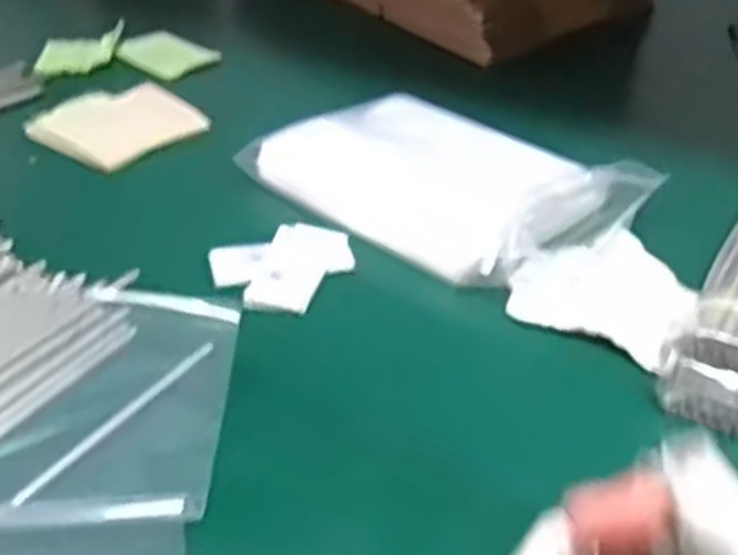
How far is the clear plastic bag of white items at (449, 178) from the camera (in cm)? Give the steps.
Edge pixels: (235, 159), (666, 178)
True size ~ 34.1 cm
Size in pixels = sqrt((666 - 235)**2 + (178 - 159)**2) = 431 px
Focal length ~ 1060 px
Distance = focal length * true size / size in pixels = 1060 * 34.1 / 431 = 83.9 cm
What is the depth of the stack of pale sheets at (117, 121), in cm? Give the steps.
Edge pixels: (24, 132), (210, 122)
True size ~ 16.1 cm
Size in pixels = sqrt((210 - 24)**2 + (132 - 122)**2) = 186 px
Distance = focal length * true size / size in pixels = 1060 * 16.1 / 186 = 91.8 cm
